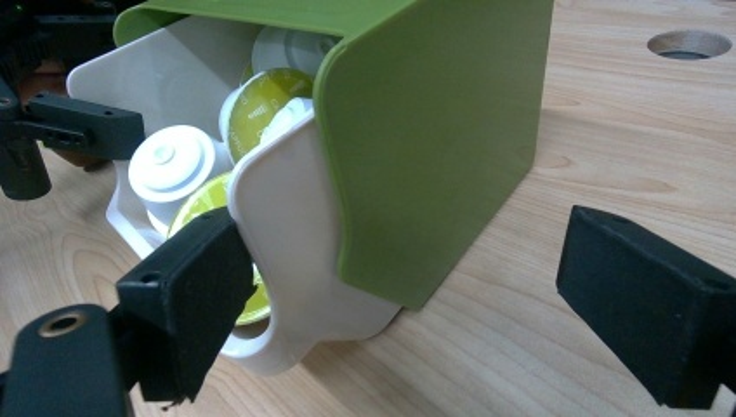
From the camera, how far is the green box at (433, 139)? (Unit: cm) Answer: approx. 13.0 centimeters
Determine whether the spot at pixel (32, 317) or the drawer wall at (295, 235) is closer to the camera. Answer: the drawer wall at (295, 235)
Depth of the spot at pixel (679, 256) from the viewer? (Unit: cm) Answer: approx. 6.8 centimeters
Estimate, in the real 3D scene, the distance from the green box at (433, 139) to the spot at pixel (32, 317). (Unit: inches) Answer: approx. 10.3 inches
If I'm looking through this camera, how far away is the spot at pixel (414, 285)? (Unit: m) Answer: approx. 0.161 meters
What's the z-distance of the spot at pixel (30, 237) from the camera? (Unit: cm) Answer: approx. 28.9 centimeters
